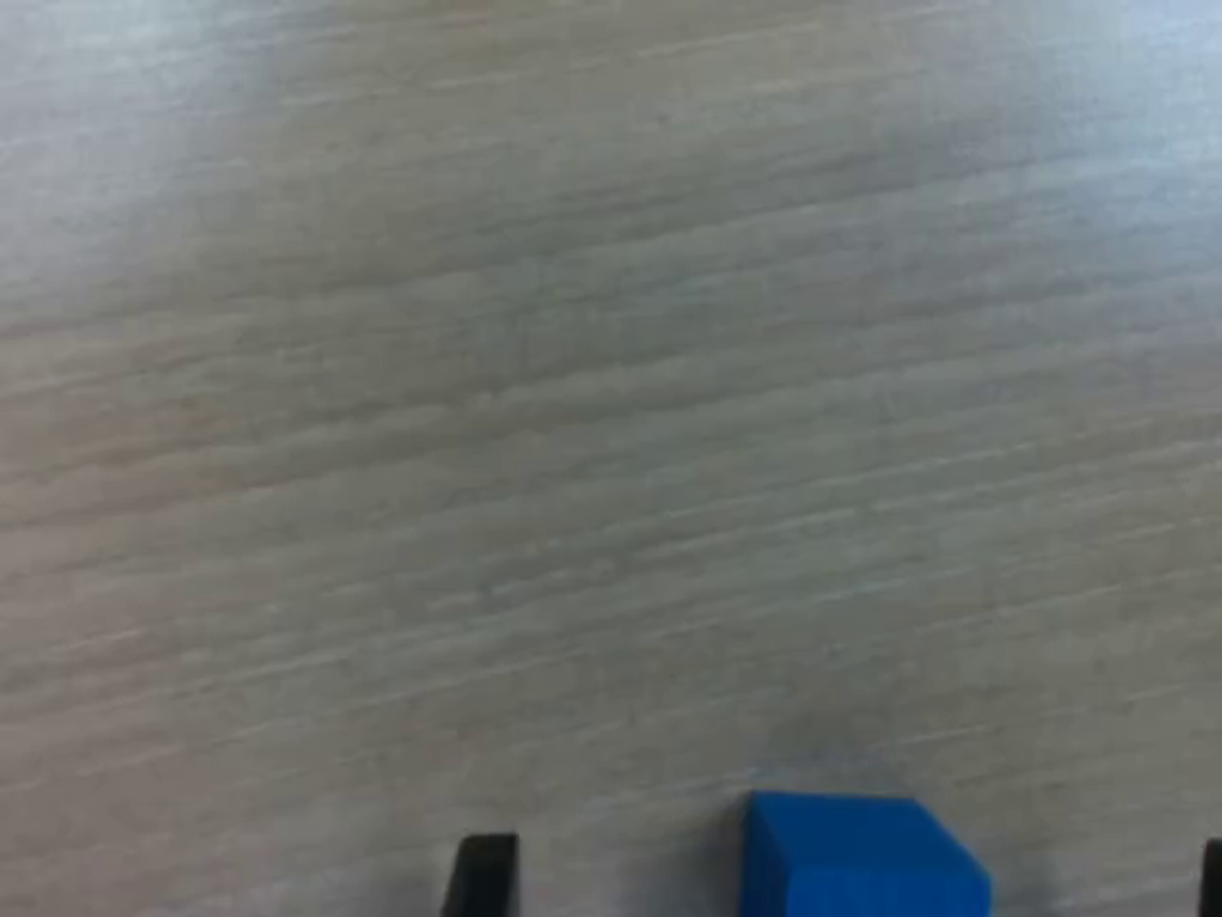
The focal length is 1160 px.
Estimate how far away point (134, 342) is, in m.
0.157
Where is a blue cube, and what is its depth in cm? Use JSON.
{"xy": [821, 854], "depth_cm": 14.5}
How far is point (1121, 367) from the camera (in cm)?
16.7
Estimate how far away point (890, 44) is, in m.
0.161
